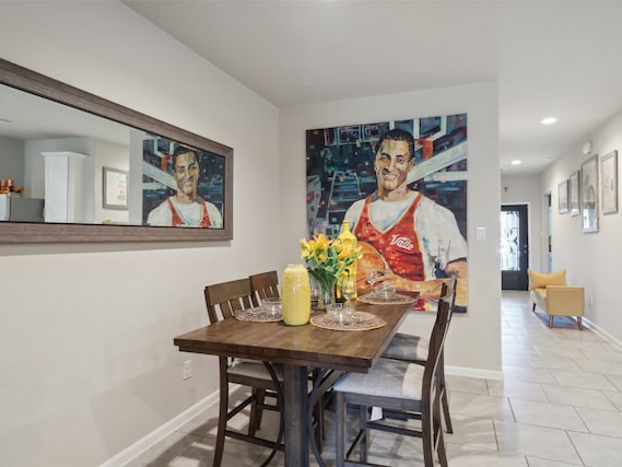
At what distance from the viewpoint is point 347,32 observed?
2.49m

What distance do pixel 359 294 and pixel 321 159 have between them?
1553 millimetres

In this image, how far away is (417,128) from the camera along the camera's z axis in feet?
11.5

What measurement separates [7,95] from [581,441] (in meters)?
3.42

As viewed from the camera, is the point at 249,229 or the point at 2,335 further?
the point at 249,229

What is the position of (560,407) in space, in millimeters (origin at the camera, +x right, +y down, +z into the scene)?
(1762, 1228, 2752)

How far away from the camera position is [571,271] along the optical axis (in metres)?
5.88

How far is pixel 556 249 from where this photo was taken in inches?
267

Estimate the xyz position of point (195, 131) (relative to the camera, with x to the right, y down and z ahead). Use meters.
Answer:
(-0.81, -0.72, 2.75)

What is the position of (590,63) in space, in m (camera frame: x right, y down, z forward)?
(2.12, -1.28, 2.95)

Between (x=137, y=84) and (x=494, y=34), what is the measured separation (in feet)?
7.37

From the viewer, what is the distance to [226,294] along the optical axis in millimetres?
2170

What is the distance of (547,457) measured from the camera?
2131mm

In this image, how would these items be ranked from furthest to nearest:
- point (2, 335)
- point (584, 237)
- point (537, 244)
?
point (537, 244) > point (584, 237) > point (2, 335)

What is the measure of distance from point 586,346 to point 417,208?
8.68ft

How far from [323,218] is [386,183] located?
70 centimetres

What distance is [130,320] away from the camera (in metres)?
2.19

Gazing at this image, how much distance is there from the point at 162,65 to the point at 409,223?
233cm

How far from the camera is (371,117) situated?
12.1ft

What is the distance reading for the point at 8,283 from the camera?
5.24 ft

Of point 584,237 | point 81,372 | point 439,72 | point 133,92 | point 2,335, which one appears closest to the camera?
point 2,335

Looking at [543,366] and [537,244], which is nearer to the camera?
[543,366]

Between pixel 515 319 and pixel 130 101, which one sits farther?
pixel 515 319
